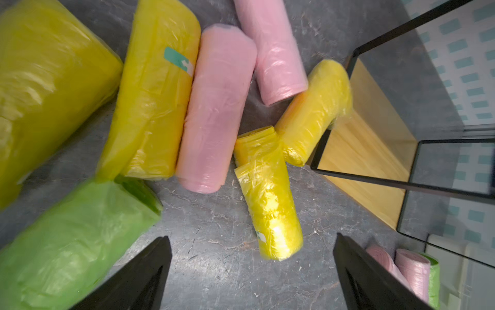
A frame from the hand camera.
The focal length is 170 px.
**Tell me, which is farther from the gripper's fingertips: the green roll at x=60, y=256 or the glossy yellow roll at x=325, y=101?**
The glossy yellow roll.

**With the pink roll at x=225, y=62 as the goal, is the required motion of the green roll at x=60, y=256 to the left or to the right in the image?**
Right.

**Which vertical direction in the image should the gripper move in to avoid contact with the pink roll at x=225, y=62?**
Down.

**If the green roll at x=60, y=256 were pushed to the pink roll at x=225, y=62, would it move closer to the viewer or farther from the viewer?**
Farther.

